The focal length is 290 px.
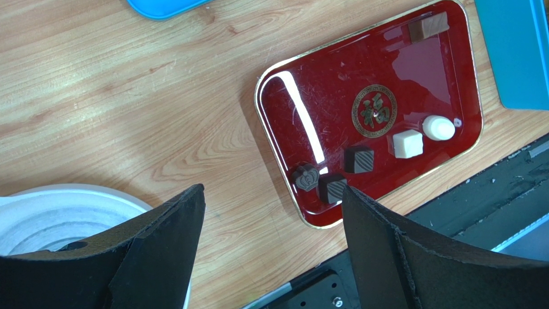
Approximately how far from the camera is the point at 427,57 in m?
0.311

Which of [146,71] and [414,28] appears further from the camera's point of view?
[414,28]

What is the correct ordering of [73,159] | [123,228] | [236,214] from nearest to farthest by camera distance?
1. [123,228]
2. [73,159]
3. [236,214]

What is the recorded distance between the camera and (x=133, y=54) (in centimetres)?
23.4

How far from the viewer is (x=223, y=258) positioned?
0.290m

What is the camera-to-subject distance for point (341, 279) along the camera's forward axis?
33.2 cm

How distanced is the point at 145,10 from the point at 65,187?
0.150 m

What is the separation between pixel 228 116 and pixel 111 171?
0.110 metres

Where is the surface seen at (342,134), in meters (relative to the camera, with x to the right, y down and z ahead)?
(0.069, -0.020, 0.299)

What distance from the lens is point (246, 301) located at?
30.7 centimetres

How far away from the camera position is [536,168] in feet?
1.294

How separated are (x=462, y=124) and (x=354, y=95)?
5.79 inches

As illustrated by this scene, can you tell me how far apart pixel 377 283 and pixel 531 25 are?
33.3 centimetres

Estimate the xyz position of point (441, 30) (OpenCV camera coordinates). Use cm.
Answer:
(16.9, -12.5, 29.3)

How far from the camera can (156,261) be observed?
0.288ft

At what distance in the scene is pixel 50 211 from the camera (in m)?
0.228

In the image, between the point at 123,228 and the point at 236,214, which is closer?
the point at 123,228

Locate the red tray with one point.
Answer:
(421,73)
